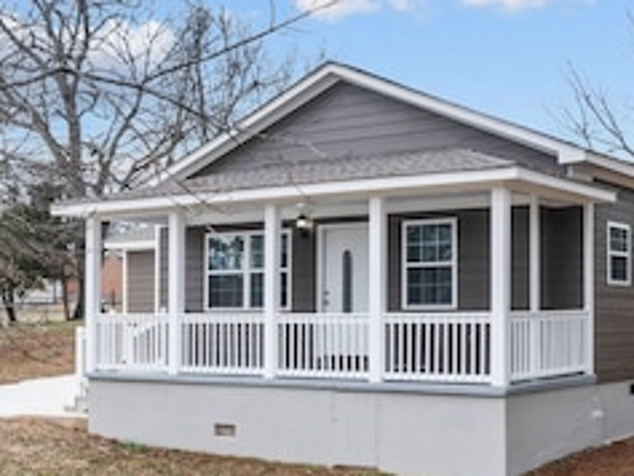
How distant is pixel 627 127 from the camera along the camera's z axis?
3268 cm

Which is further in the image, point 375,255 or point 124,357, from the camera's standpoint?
point 124,357

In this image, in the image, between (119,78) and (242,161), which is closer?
(119,78)

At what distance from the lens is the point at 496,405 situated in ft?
30.1

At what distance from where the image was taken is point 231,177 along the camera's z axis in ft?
37.3

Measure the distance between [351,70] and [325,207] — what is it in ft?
6.77

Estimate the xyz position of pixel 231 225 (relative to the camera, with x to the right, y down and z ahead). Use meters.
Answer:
(-1.27, -0.16, 13.80)

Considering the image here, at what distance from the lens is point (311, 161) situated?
1273cm

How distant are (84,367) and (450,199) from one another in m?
5.80

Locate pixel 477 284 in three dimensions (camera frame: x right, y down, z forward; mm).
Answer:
(2086, 620, 11799)

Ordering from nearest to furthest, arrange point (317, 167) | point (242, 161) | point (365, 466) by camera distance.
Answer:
1. point (365, 466)
2. point (317, 167)
3. point (242, 161)

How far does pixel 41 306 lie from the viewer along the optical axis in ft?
16.9

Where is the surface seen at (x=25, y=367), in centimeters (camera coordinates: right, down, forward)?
(-665, 299, 2091)

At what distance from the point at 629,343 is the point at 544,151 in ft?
9.86

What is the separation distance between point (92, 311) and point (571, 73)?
80.6ft

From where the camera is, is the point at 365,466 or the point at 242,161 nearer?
the point at 365,466

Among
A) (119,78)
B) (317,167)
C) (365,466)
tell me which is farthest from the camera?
(317,167)

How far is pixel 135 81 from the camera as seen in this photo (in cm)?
385

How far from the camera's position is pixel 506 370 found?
9.46 m

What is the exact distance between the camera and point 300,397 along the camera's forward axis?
10332 mm

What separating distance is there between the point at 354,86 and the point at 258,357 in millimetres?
4198

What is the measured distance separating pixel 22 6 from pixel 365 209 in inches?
324

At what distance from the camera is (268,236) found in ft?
35.3
